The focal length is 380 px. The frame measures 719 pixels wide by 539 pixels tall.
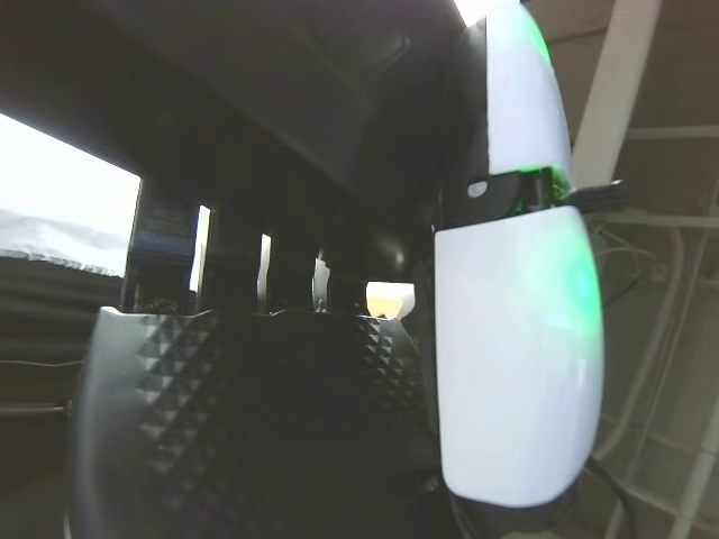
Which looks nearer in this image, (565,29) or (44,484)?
(44,484)

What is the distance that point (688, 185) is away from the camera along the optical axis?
152.5 centimetres

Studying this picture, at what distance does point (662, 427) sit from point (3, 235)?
95.15 inches

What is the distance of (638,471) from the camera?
72.61 inches

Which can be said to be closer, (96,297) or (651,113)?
(96,297)

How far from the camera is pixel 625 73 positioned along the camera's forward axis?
1.471 metres

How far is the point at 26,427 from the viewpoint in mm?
458

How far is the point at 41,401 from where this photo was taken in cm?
47.7

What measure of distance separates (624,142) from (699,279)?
2.425 feet

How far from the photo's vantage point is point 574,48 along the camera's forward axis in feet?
5.462

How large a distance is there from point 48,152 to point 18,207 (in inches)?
2.21

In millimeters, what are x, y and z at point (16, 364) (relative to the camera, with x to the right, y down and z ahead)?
(-519, 100, 528)

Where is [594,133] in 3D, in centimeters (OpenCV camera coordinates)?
(93.3, -68.1, 153.5)

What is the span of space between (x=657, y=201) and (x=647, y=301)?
50.0cm

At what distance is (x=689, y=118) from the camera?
149.0 cm

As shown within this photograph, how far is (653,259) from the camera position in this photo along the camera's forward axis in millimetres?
1715

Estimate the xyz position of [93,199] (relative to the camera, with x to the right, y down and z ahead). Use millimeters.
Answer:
(-272, -95, 359)

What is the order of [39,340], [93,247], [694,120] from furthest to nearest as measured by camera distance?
[694,120] > [39,340] > [93,247]

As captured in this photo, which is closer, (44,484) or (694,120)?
(44,484)

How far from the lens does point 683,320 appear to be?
5.783 ft

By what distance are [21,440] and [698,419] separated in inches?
94.49

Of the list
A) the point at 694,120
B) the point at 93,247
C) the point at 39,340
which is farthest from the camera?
the point at 694,120

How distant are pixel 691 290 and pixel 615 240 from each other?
1.333 feet
